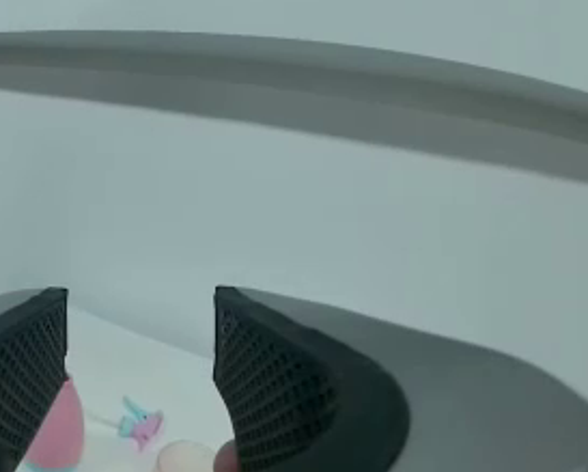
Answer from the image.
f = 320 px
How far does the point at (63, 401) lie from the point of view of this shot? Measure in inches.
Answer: Around 13.2in.
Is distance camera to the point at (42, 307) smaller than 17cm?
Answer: Yes.
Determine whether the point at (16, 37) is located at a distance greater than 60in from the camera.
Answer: No.
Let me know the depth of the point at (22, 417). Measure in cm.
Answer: Around 7.7cm.
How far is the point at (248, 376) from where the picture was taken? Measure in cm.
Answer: Around 11.2cm.
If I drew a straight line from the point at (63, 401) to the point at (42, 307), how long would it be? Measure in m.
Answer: Around 0.361m.
